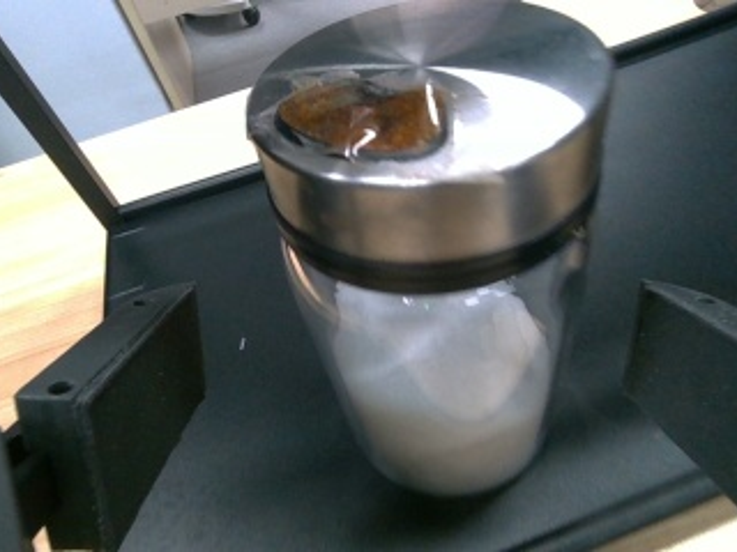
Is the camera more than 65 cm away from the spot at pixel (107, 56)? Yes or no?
yes
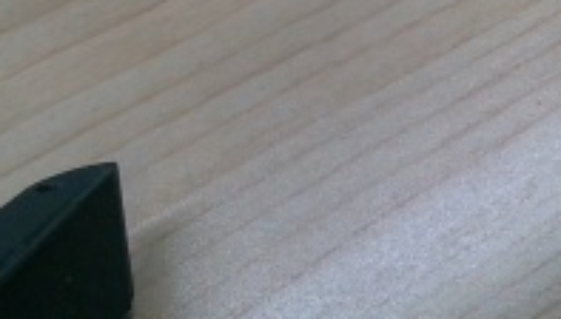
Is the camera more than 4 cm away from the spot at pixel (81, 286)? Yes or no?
yes
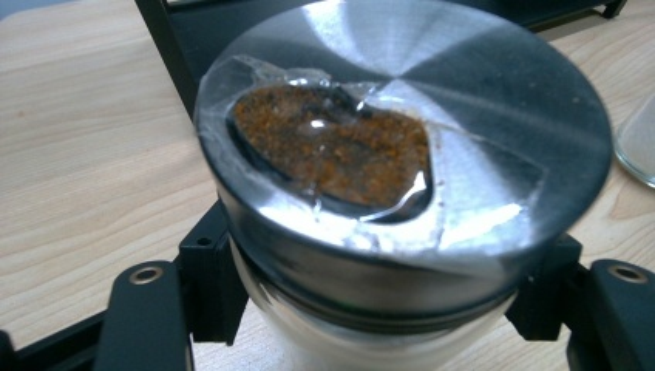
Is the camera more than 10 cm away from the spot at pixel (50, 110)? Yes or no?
yes
